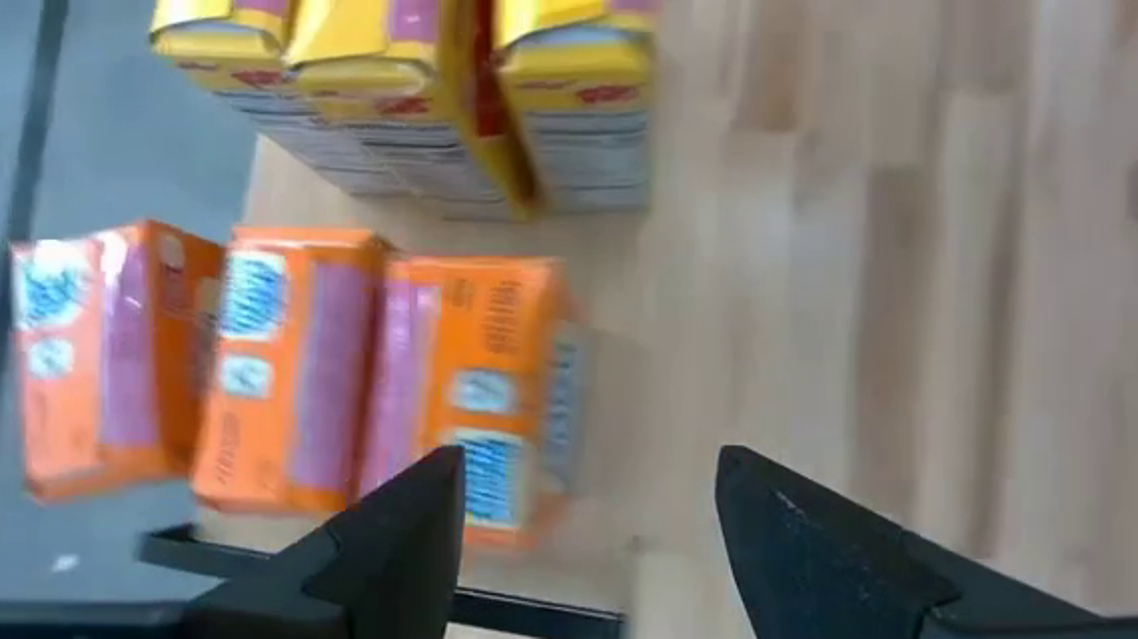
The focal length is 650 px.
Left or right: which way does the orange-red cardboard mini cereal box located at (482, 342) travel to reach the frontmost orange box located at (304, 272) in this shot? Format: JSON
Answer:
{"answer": "left"}
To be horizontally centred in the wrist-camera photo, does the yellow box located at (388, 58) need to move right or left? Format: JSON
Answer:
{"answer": "right"}
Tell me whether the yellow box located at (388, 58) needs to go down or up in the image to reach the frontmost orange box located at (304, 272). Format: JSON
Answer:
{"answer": "down"}
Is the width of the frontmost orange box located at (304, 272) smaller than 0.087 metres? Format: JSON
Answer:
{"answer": true}
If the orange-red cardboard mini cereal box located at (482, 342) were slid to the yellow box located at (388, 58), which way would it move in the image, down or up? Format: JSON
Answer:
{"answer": "up"}
